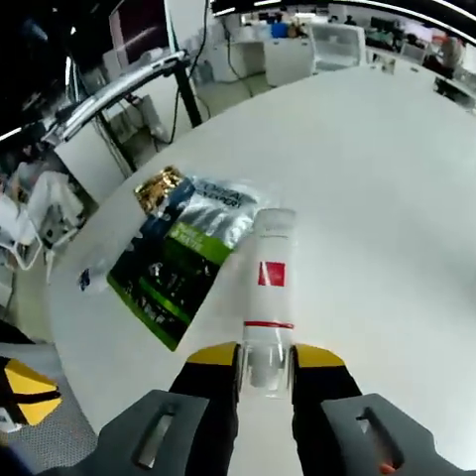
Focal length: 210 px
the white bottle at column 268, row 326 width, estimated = 2.2 cm
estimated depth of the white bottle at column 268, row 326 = 10.2 cm
